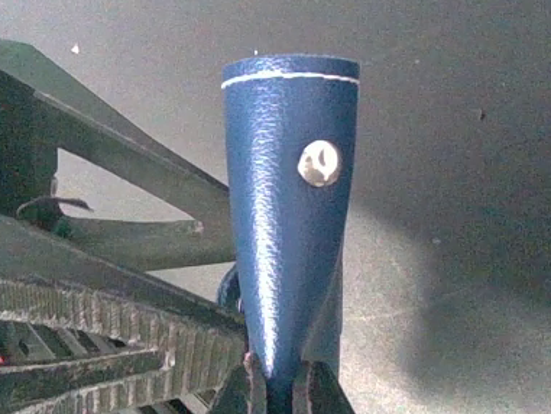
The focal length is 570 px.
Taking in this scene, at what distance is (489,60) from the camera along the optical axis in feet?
0.574

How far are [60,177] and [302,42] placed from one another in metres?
0.195

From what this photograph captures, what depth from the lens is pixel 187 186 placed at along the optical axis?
0.145 m

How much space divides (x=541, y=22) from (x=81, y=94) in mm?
132

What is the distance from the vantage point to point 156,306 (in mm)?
103

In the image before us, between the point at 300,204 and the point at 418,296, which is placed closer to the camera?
the point at 300,204

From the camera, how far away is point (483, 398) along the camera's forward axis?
0.169m

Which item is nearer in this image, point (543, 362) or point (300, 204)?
point (300, 204)

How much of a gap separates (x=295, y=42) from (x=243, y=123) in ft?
0.498

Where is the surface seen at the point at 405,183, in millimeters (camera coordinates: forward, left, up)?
(191, -44, 8)

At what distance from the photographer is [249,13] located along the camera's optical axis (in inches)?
9.71

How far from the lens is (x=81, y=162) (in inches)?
13.03

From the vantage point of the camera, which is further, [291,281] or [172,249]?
[172,249]

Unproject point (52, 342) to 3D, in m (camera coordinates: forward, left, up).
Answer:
(0.323, 0.128, -0.078)

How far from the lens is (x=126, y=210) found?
11.68 inches

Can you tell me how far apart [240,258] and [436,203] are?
0.361 feet

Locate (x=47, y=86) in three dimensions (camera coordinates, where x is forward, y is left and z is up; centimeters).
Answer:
(13.8, 5.6, 3.0)

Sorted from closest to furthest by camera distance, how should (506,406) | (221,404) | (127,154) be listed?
(221,404), (127,154), (506,406)

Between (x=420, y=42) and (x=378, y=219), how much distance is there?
0.202 ft

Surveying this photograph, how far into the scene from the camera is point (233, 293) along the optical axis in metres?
0.123

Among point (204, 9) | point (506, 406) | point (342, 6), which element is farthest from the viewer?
point (204, 9)

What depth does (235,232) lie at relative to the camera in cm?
9.1
